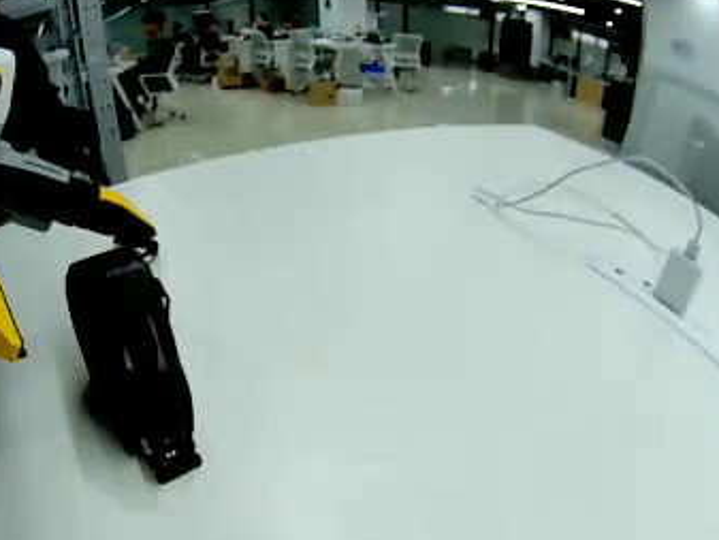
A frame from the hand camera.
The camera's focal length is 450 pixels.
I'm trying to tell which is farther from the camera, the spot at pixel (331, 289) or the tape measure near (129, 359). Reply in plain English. The spot at pixel (331, 289), it's more distant.
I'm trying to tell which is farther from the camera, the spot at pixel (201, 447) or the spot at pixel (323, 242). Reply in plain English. The spot at pixel (323, 242), it's more distant.
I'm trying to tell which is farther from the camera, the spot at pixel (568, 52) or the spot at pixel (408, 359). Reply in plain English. The spot at pixel (568, 52), it's more distant.
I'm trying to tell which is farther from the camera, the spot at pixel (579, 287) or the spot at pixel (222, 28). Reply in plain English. The spot at pixel (222, 28), it's more distant.
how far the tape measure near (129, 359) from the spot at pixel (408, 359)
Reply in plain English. I get 15.4 cm.
